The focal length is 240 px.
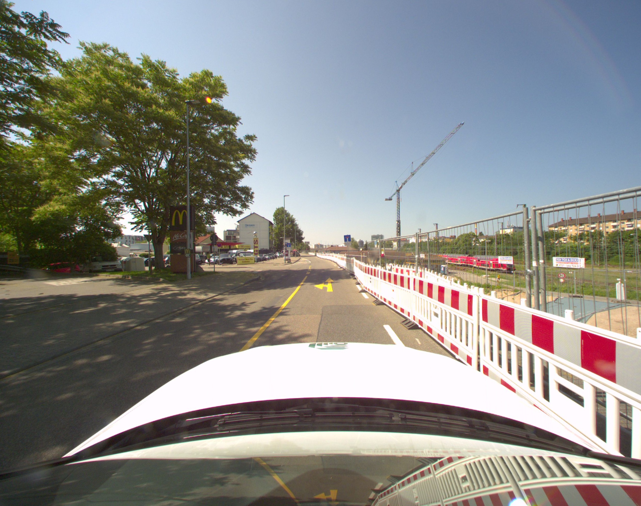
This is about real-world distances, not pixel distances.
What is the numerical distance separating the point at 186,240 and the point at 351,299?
1228cm

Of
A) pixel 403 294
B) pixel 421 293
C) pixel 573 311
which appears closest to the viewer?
pixel 421 293

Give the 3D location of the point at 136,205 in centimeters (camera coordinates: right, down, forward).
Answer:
(-1141, -277, 1454)

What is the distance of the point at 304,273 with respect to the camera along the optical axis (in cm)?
1767

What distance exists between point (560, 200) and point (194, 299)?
9.57 metres

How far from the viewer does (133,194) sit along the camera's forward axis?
1236 cm

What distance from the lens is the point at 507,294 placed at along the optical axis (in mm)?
21343

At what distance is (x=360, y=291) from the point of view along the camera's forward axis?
9157 millimetres

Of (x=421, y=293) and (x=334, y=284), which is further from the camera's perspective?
(x=334, y=284)

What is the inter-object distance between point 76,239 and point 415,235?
23516 mm

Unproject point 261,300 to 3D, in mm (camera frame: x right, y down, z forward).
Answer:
(-2140, 1643, 8105)

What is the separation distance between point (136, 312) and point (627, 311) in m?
21.5

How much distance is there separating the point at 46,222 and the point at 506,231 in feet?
82.7

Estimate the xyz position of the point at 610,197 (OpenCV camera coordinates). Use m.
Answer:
(2.31, -0.43, 1.94)

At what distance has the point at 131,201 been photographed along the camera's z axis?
45.0 ft

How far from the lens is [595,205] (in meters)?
2.14

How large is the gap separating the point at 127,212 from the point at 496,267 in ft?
281

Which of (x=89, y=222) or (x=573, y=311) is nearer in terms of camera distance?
(x=573, y=311)

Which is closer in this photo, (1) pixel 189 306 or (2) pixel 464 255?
(2) pixel 464 255

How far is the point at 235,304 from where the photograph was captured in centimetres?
776

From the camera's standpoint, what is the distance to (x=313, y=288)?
33.7 feet

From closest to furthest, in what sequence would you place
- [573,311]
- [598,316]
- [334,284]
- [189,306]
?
[189,306]
[334,284]
[598,316]
[573,311]

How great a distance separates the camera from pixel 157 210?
1453 centimetres
